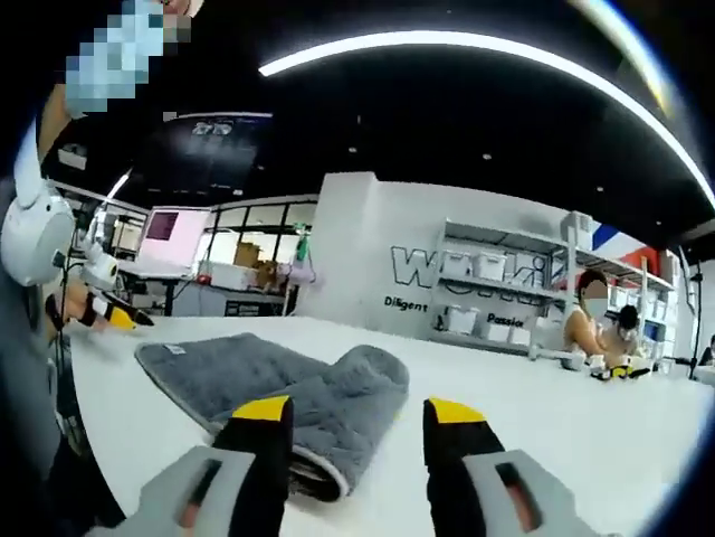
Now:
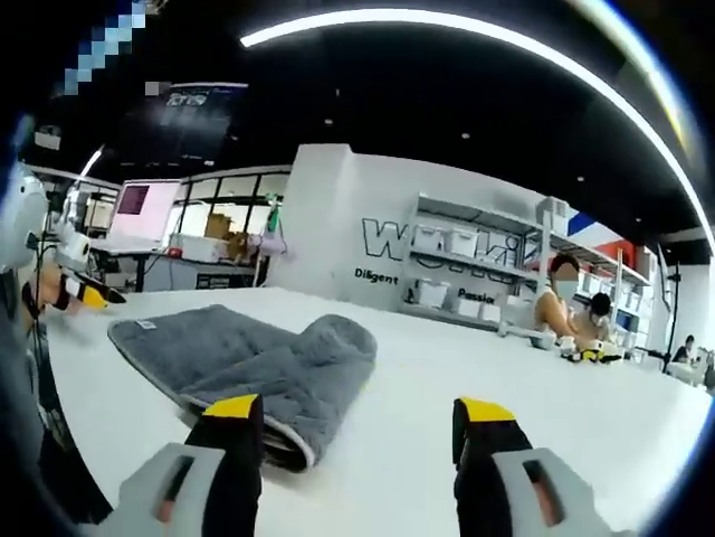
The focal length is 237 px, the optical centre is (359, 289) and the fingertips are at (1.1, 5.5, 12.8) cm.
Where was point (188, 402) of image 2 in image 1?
[217, 428]
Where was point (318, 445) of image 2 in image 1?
[352, 476]
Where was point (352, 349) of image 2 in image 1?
[383, 379]
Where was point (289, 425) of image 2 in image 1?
[325, 457]
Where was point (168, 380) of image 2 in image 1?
[196, 406]
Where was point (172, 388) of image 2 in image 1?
[201, 414]
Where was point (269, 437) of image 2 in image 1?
[301, 467]
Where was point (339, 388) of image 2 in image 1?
[372, 419]
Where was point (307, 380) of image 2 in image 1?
[342, 413]
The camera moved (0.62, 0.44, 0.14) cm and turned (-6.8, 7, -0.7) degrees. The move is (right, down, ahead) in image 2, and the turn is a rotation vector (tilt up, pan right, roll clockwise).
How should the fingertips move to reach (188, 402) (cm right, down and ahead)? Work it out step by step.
In image 1: (217, 428)
Lens distortion: too large to triangulate
Depth ≈ 16.7 cm
Right of the camera ≈ -16.8 cm
Down from the camera ≈ 11.1 cm
From the fingertips = (right, down, depth) − fingertips = (-16.8, 11.1, 16.7) − (1.1, 5.5, 12.8) = (-17.9, 5.6, 3.9) cm
If I closed now, would that point be between the fingertips? no
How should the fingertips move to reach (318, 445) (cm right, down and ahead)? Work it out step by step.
In image 1: (352, 476)
Lens distortion: too large to triangulate
Depth ≈ 14.7 cm
Right of the camera ≈ -3.0 cm
Down from the camera ≈ 11.7 cm
From the fingertips = (right, down, depth) − fingertips = (-3.0, 11.7, 14.7) − (1.1, 5.5, 12.8) = (-4.1, 6.2, 1.9) cm
If I closed now, would that point be between the fingertips? no
